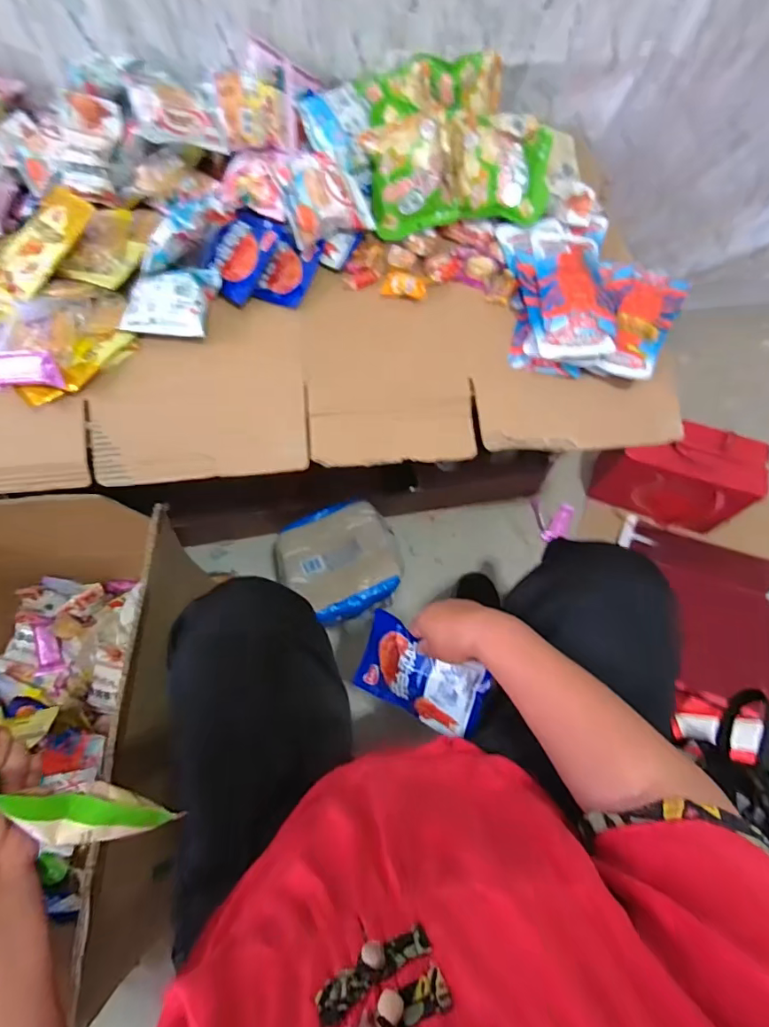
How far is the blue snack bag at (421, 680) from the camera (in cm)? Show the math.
Opposite edges: (365, 646), (480, 710)
Real size ≈ 16.9 cm
Size in pixels = √((480 − 365)² + (710 − 646)²) = 132 px
Focal length ≈ 510 px
Depth = focal length × real size / size in pixels = 510 × 16.9 / 132 = 65.3 cm
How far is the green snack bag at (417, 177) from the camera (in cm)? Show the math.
Opposite edges: (405, 116), (421, 232)
Real size ≈ 17.4 cm
Size in pixels = √((421 − 405)² + (232 − 116)²) = 117 px
Depth = focal length × real size / size in pixels = 510 × 17.4 / 117 = 75.8 cm
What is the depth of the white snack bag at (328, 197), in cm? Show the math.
Opposite edges: (298, 153), (328, 239)
Real size ≈ 12.9 cm
Size in pixels = √((328 − 298)² + (239 − 153)²) = 91 px
Depth = focal length × real size / size in pixels = 510 × 12.9 / 91 = 72.3 cm
